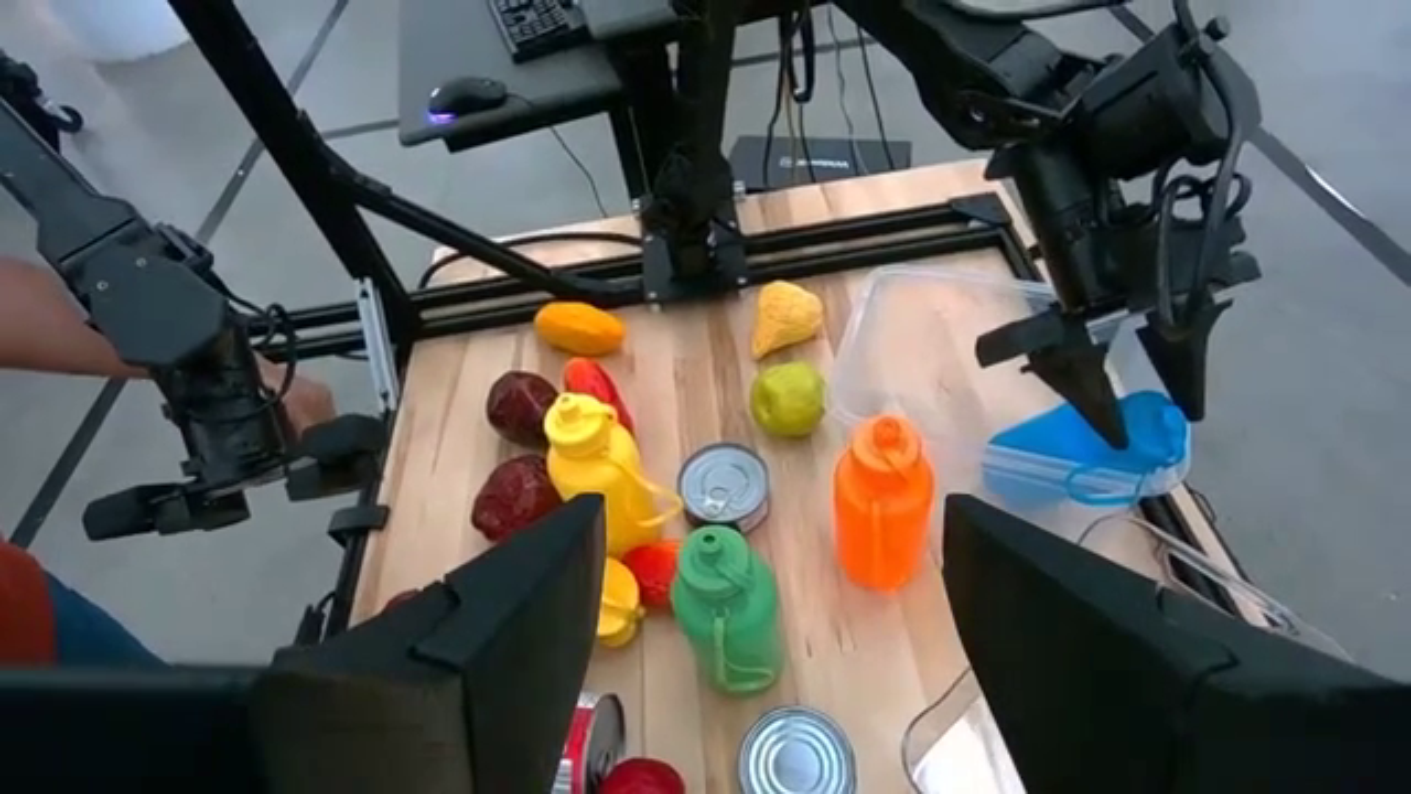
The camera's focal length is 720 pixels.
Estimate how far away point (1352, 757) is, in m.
0.045
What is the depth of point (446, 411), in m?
0.804
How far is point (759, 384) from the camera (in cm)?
70.0
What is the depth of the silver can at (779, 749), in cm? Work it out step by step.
Physical size ≈ 8.0 cm
Opposite edges: (739, 749), (852, 749)
Apparent size = 852 − 739 = 113 px
Distance from the camera = focal length × physical size / apparent size = 720 × 8.0 / 113 = 51.0 cm
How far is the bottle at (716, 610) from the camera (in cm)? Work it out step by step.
Physical size ≈ 7.0 cm
Opposite edges: (675, 615), (778, 604)
Apparent size = √((778 − 675)² + (615 − 604)²) = 104 px
Distance from the camera = focal length × physical size / apparent size = 720 × 7.0 / 104 = 48.5 cm
